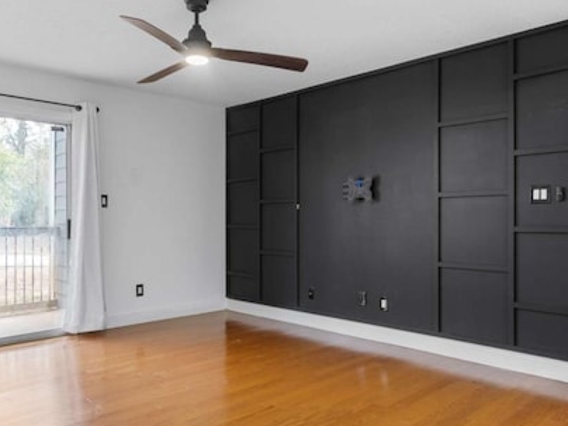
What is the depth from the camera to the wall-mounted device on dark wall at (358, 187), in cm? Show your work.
Opposite edges: (342, 189), (373, 189)
True size across the line of sight ≈ 30.8 cm
Size in pixels = 373 - 342 = 31 px
Focal length ≈ 490 px
Distance = focal length · true size / size in pixels = 490 · 30.8 / 31 = 486.8 cm
